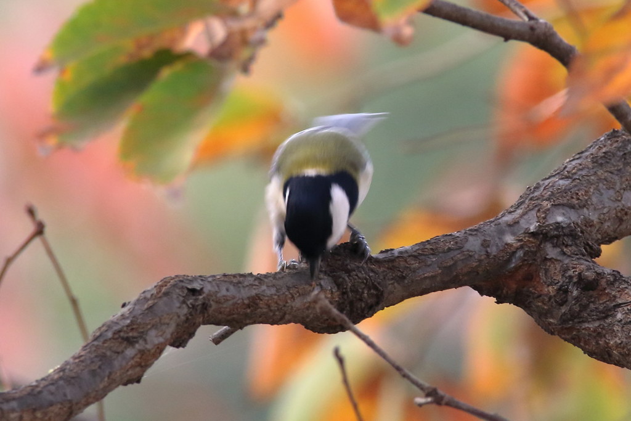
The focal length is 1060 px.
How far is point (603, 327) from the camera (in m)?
0.38
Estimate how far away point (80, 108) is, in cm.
48.4
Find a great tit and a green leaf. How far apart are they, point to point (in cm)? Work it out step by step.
Great tit: pixel (320, 186), depth ≈ 47.8 cm
Green leaf: pixel (100, 93), depth ≈ 47.8 cm
Difference in the image plane ≈ 10.7 cm
Depth difference = 47.8 - 47.8 = 0.0 cm
Distance = √(difference in the image plane² + depth difference²) = √(10.7² + 0.0²) = 10.7 cm
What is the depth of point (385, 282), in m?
0.39
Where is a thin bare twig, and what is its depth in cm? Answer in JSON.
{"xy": [60, 275], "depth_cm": 42.2}
